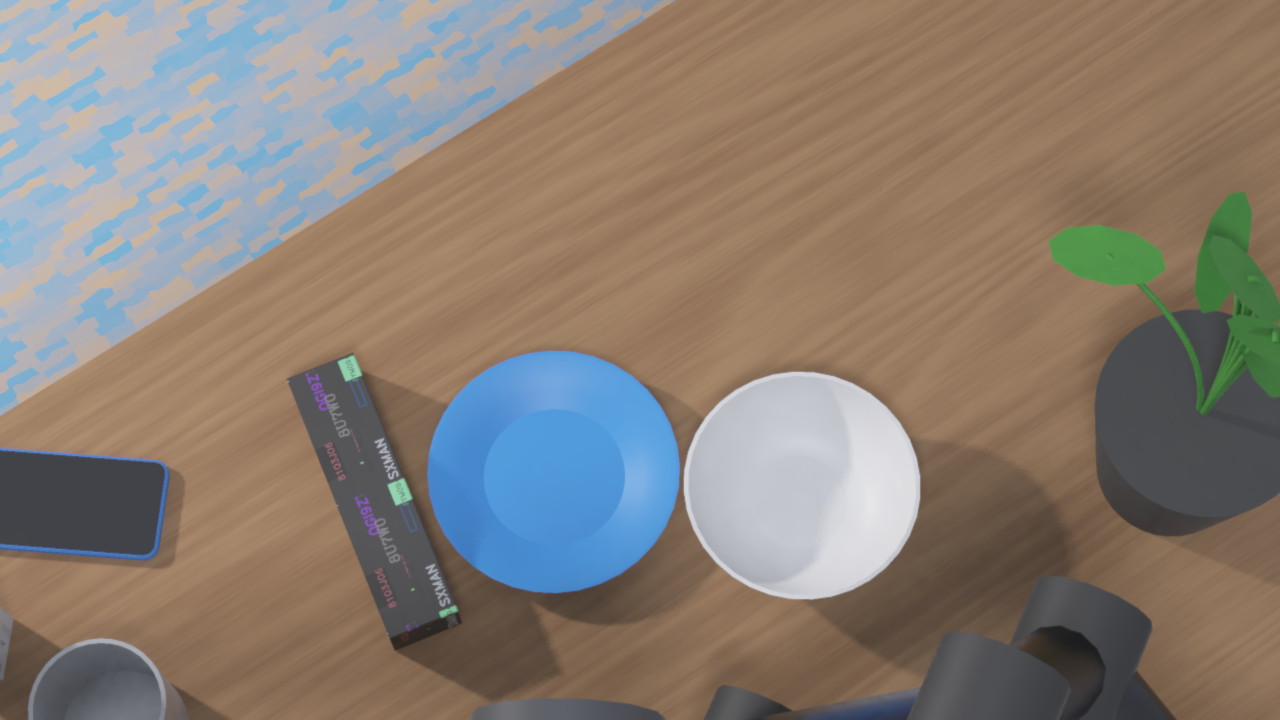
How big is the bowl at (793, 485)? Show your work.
Real size ≈ 16.2 cm
Endpoints: (684, 485), (919, 485)
Size in pixels = 919 - 684 = 235 px
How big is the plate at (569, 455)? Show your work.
Real size ≈ 17.5 cm
Endpoints: (466, 559), (640, 384)
Size in pixels = √((640 - 466)² + (559 - 384)²) = 247 px
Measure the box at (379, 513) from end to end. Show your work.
Real size ≈ 20.7 cm
Endpoints: (320, 365), (428, 636)
Size in pixels = √((428 - 320)² + (636 - 365)²) = 292 px
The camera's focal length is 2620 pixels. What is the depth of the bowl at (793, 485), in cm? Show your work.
Distance = focal length · real size / size in pixels = 2620 · 16.2 / 235 = 180.6 cm
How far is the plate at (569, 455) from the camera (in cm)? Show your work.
Distance = focal length · real size / size in pixels = 2620 · 17.5 / 247 = 185.6 cm
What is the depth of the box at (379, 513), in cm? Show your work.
Distance = focal length · real size / size in pixels = 2620 · 20.7 / 292 = 185.7 cm
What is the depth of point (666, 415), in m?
1.868
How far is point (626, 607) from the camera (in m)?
1.823
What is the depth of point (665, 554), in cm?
183.5
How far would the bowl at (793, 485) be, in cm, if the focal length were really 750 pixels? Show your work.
Distance = focal length · real size / size in pixels = 750 · 16.2 / 235 = 51.7 cm
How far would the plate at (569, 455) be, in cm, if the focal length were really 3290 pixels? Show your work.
Distance = focal length · real size / size in pixels = 3290 · 17.5 / 247 = 233.1 cm
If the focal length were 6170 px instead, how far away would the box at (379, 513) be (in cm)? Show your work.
Distance = focal length · real size / size in pixels = 6170 · 20.7 / 292 = 437.4 cm
